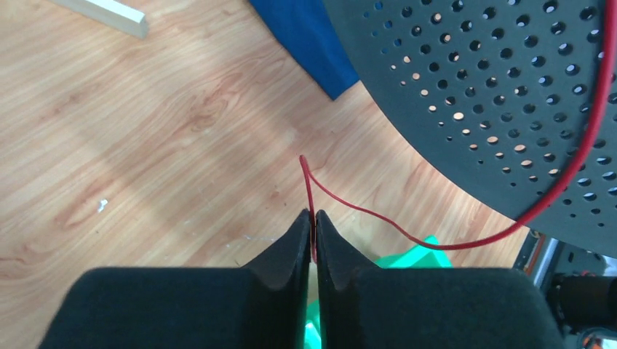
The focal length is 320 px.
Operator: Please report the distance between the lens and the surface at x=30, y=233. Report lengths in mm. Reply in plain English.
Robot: About 232 millimeters.
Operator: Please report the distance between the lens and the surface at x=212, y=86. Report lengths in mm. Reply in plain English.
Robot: About 315 millimeters.
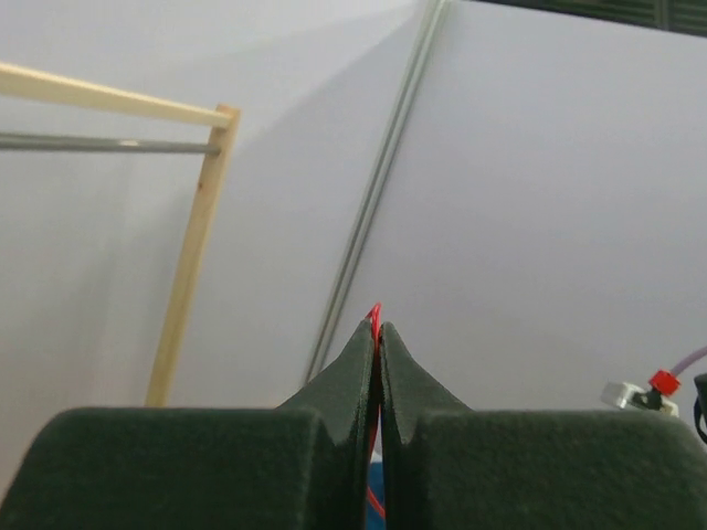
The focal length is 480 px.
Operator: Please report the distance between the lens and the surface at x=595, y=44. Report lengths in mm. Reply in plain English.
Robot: About 794 millimeters.
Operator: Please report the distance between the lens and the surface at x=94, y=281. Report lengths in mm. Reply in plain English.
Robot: About 620 millimeters.
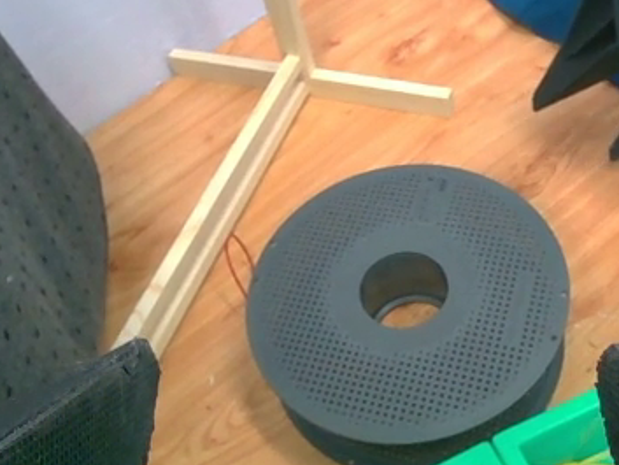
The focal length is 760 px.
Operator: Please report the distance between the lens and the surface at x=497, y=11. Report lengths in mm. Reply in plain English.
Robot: About 695 millimeters.
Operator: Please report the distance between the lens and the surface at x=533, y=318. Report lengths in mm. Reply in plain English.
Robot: About 428 millimeters.
